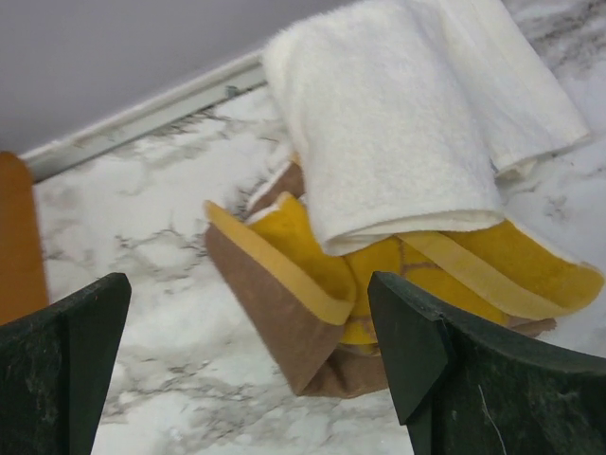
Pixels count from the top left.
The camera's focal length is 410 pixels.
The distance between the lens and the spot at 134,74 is 32.4 centimeters.
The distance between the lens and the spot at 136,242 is 33.6 centimeters.
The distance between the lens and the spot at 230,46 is 32.9 centimeters.
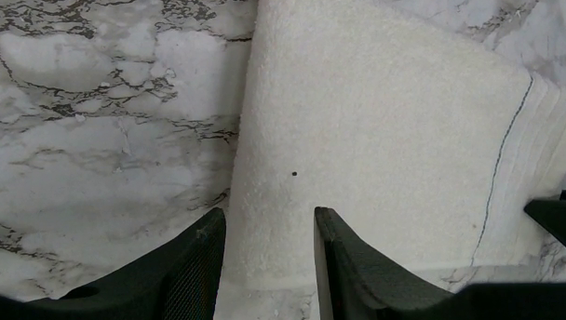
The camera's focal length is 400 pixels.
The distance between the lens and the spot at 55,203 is 17.2 centimeters.
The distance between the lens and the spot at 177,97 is 19.0 centimeters.
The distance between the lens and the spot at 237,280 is 21.6 centimeters.
